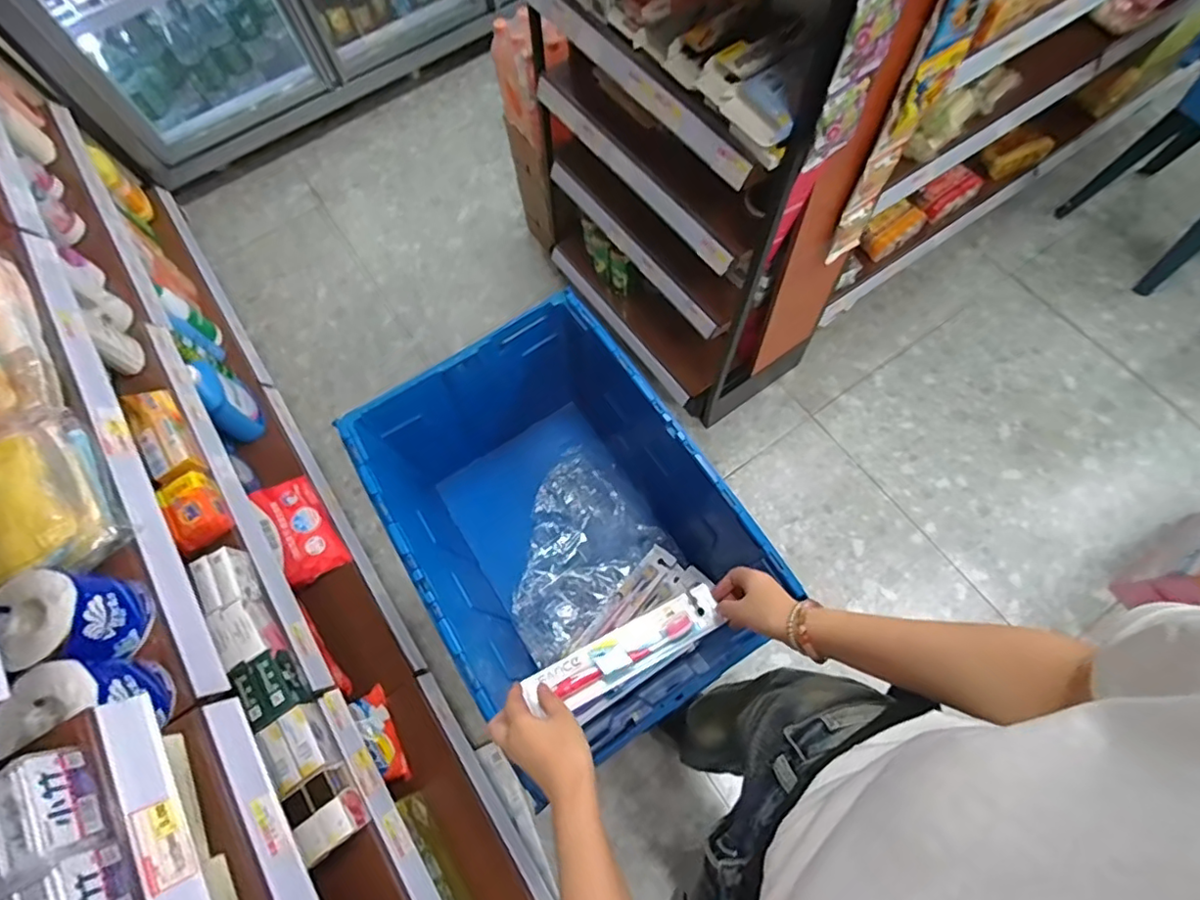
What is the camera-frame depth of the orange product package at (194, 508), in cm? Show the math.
Edges: (175, 477), (212, 545)
Real size across the line of sight ≈ 13.5 cm
Size in the image = √((212 - 175)² + (545 - 477)²) = 77 px
Focal length ≈ 570 px
Depth = focal length · real size / size in the image = 570 · 13.5 / 77 = 99.9 cm
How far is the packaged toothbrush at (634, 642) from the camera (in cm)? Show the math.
Edges: (530, 710), (717, 605)
Real size across the line of sight ≈ 24.0 cm
Size in the image = √((717 - 530)² + (710 - 605)²) = 214 px
Depth = focal length · real size / size in the image = 570 · 24.0 / 214 = 63.9 cm
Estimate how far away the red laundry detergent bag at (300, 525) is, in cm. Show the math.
Edges: (275, 485), (323, 575)
Real size across the line of sight ≈ 23.9 cm
Size in the image = √((323 - 275)² + (575 - 485)²) = 102 px
Depth = focal length · real size / size in the image = 570 · 23.9 / 102 = 133.6 cm
